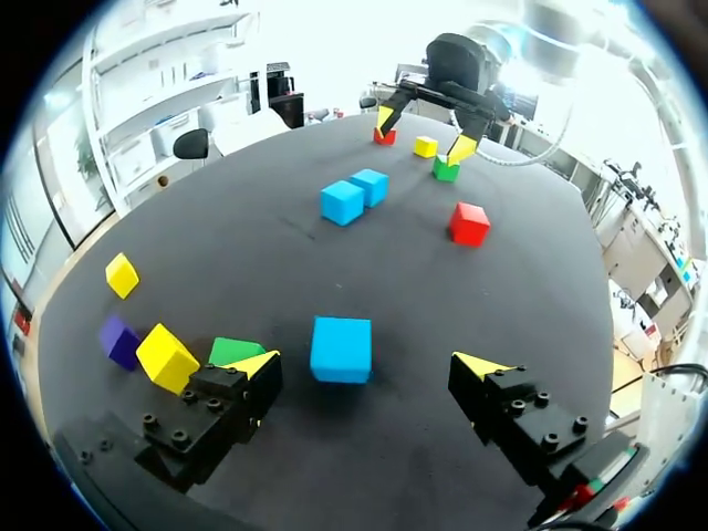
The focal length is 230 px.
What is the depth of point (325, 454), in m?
0.098
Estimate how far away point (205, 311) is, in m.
0.150
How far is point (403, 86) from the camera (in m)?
0.236
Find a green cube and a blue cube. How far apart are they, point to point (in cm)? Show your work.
Green cube: at (227, 351), depth ≈ 10.5 cm
Blue cube: at (340, 354), depth ≈ 11.2 cm
Gap across the image ≈ 6.2 cm
Depth gap = 11.2 - 10.5 = 0.7 cm
Total distance = √(gap across the image² + depth gap²) = √(6.2² + 0.7²) = 6.2 cm
